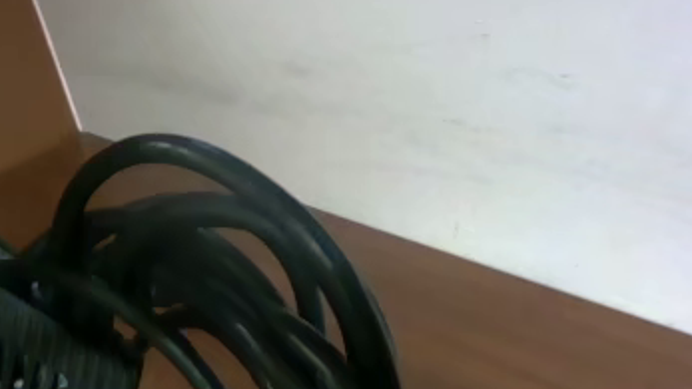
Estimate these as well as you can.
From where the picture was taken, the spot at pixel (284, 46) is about 69.0 cm away.
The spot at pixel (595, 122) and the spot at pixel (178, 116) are 53.8 cm apart.
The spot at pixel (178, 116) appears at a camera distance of 86.8 cm.
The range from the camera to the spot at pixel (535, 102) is 55.1 cm.
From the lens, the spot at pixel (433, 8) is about 56.7 cm away.
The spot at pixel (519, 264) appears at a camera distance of 63.3 cm.
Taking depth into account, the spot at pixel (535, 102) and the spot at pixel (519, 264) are 16.1 cm apart.
